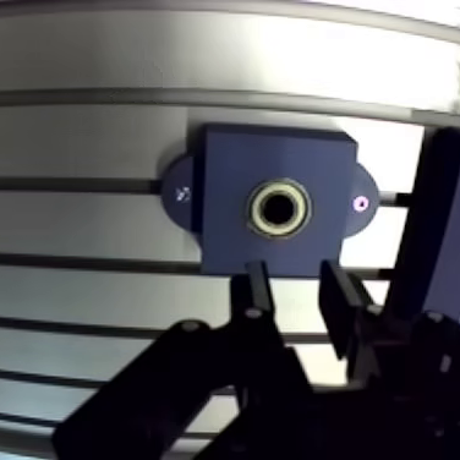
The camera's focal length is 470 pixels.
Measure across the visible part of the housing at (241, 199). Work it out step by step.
Actual span ~ 12.0 cm
Edges: (160, 196), (379, 205)
Apparent span = sqrt((379 - 160)**2 + (205 - 196)**2) = 219 px
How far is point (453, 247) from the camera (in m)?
0.27
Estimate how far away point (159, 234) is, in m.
0.27
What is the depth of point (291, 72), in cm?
22.7
